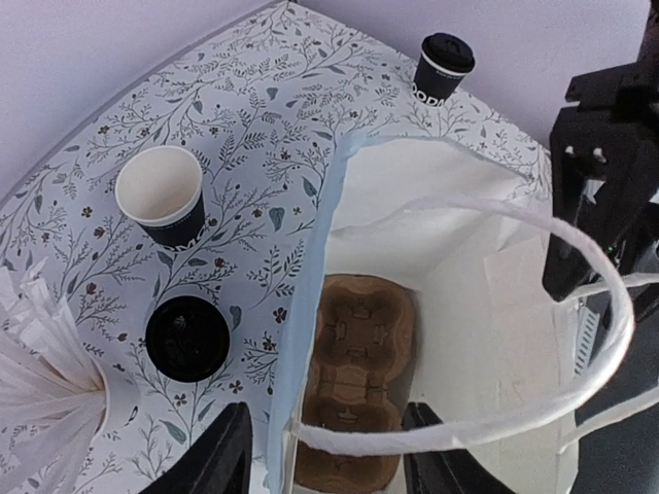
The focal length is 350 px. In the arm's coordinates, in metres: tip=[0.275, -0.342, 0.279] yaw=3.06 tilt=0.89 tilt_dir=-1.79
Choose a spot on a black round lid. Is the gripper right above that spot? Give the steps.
Black round lid: at (186, 339)
Where the gripper would land: (284, 402)
Gap right in the image ≈ -0.107 m
Gap up in the image ≈ 0.059 m
Image right, in the arm's axes = (cos(yaw), sin(yaw)) = (cos(3.06), sin(3.06)) = (-0.997, 0.082)
Image up, in the arm's axes = (-sin(yaw), cos(yaw)) = (-0.082, -0.997)
Move = gap right × image right + gap up × image up = -0.107 × (-0.997, 0.082) + 0.059 × (-0.082, -0.997) = (0.102, -0.068) m
New position = tip + move = (0.275, -0.342) + (0.102, -0.068) = (0.377, -0.410) m
Length of the move = √(0.102² + (-0.068)²) = 0.123 m
Lined up (within 0.02 m)? 0.123 ≥ 0.02, so no
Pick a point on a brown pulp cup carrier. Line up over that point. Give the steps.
Brown pulp cup carrier: at (367, 316)
Where the gripper would land: (284, 402)
Gap right in the image ≈ 0.073 m
Gap up in the image ≈ 0.082 m
Image right, in the arm's axes = (cos(yaw), sin(yaw)) = (cos(3.06), sin(3.06)) = (-0.997, 0.082)
Image up, in the arm's axes = (-sin(yaw), cos(yaw)) = (-0.082, -0.997)
Move = gap right × image right + gap up × image up = 0.073 × (-0.997, 0.082) + 0.082 × (-0.082, -0.997) = (-0.080, -0.076) m
New position = tip + move = (0.275, -0.342) + (-0.080, -0.076) = (0.195, -0.418) m
Length of the move = √((-0.080)² + (-0.076)²) = 0.110 m
Lined up before moving (within 0.02 m)? 0.110 ≥ 0.02, so no
